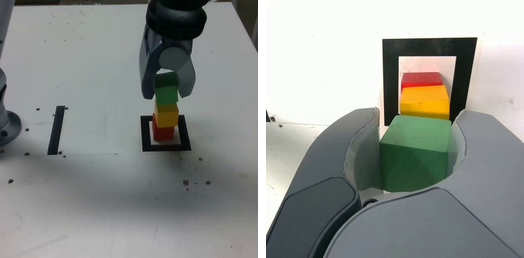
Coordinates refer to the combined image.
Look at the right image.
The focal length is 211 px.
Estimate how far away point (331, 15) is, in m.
0.224
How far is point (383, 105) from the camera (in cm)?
26.4
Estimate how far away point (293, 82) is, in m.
0.269
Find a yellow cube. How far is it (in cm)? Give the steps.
Location: (425, 102)
Edges: (399, 102), (449, 102)
Apparent size = 449 - 399 = 50 px
True size ≈ 3.9 cm
Depth = focal length · true size / apparent size = 211 · 3.9 / 50 = 16.5 cm
